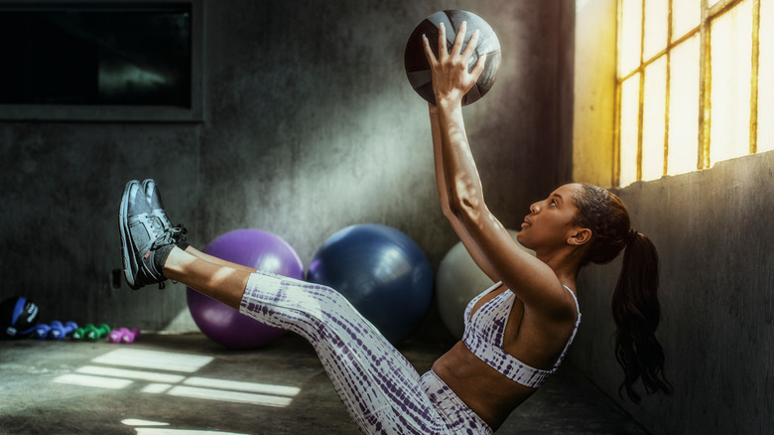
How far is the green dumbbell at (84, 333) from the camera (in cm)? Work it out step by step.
Endpoints: (71, 333), (97, 333)
Real size ≈ 16.5 cm
Apparent size = 97 − 71 = 26 px
Focal length ≈ 580 px
Depth = focal length × real size ÷ apparent size = 580 × 16.5 ÷ 26 = 368.1 cm
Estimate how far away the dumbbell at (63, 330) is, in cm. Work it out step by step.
Endpoints: (49, 325), (78, 326)
Real size ≈ 19.0 cm
Apparent size = √((78 − 49)² + (326 − 325)²) = 29 px
Depth = focal length × real size ÷ apparent size = 580 × 19.0 ÷ 29 = 380.0 cm
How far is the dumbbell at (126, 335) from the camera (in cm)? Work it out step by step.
Endpoints: (109, 334), (139, 335)
Real size ≈ 19.7 cm
Apparent size = √((139 − 109)² + (335 − 334)²) = 30 px
Depth = focal length × real size ÷ apparent size = 580 × 19.7 ÷ 30 = 380.9 cm
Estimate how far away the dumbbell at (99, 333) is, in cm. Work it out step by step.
Endpoints: (86, 332), (110, 332)
Real size ≈ 15.6 cm
Apparent size = 110 − 86 = 24 px
Depth = focal length × real size ÷ apparent size = 580 × 15.6 ÷ 24 = 377.0 cm
